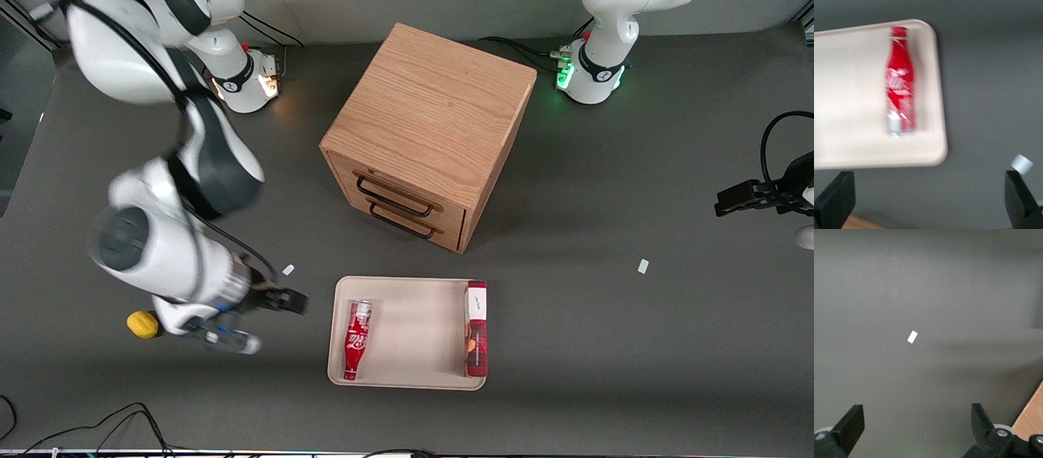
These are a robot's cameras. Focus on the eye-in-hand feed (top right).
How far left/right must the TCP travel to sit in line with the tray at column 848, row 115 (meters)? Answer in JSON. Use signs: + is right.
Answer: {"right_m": -0.177}
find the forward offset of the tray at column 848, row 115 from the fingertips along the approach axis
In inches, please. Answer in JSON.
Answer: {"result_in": 13.3}
